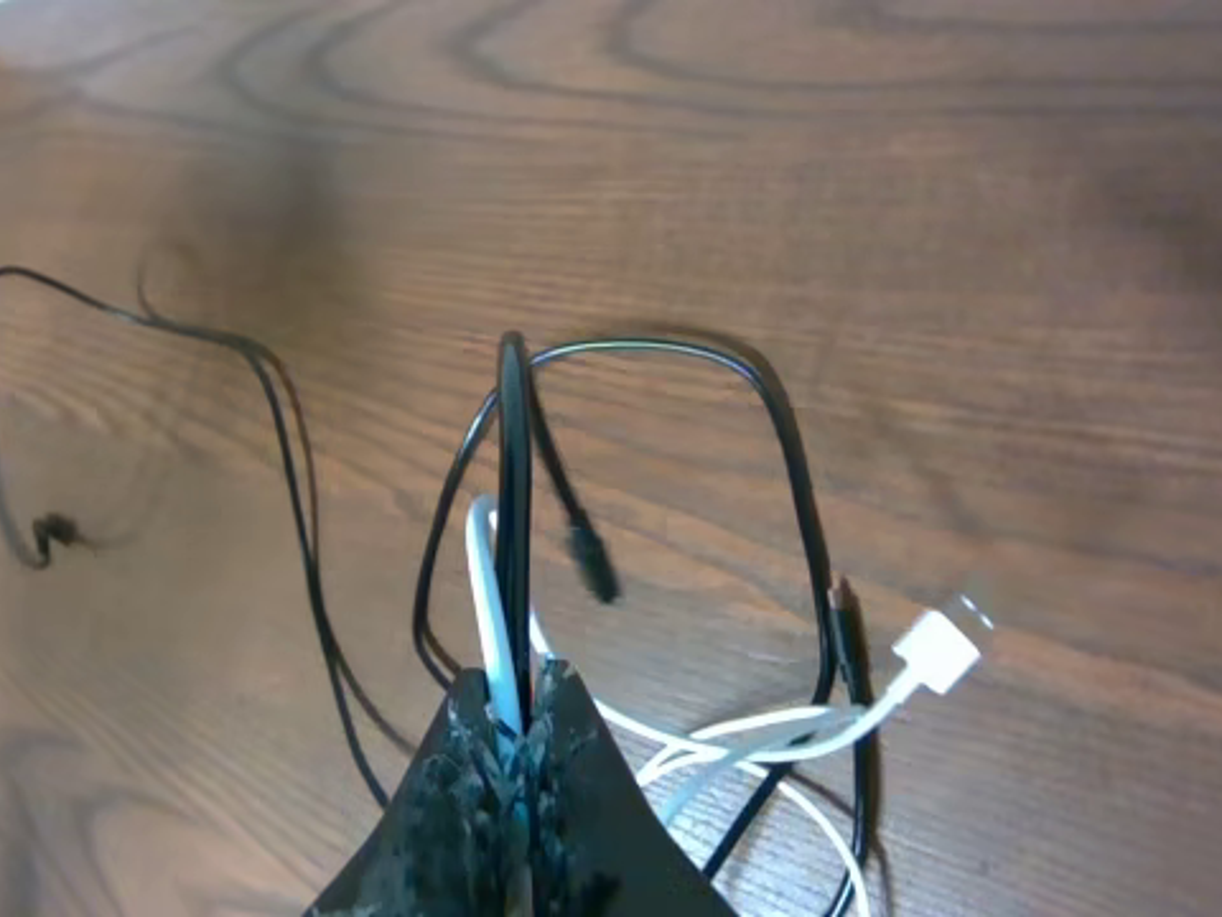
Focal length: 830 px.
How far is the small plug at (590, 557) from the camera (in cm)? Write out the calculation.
True size ≈ 3.6 cm
Edges: (574, 523), (612, 600)
Size in pixels = √((612 - 574)² + (600 - 523)²) = 86 px
Distance = focal length × true size / size in pixels = 830 × 3.6 / 86 = 34.7 cm
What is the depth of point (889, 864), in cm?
26.7
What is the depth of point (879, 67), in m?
0.320
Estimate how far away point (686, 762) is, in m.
0.306
